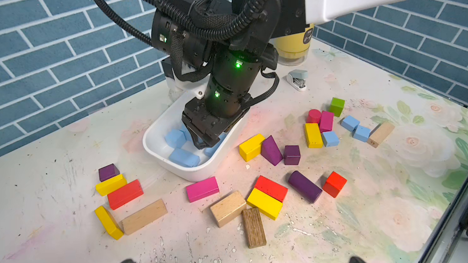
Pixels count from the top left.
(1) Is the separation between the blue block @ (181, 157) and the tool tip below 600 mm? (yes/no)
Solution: yes
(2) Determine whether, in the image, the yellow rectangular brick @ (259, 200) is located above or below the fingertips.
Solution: above
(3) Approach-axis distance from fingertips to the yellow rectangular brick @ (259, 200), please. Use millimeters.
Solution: 234
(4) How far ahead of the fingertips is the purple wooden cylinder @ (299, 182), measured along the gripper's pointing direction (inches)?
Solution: 10.1
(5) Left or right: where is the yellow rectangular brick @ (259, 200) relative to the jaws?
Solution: right
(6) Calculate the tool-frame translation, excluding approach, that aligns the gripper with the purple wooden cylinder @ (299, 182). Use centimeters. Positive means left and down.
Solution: [-10.9, 15.7]
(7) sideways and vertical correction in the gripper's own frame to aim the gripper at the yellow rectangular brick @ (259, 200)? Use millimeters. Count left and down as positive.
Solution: [-33, 178]
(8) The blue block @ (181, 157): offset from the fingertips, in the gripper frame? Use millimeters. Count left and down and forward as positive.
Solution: [127, 147, 326]
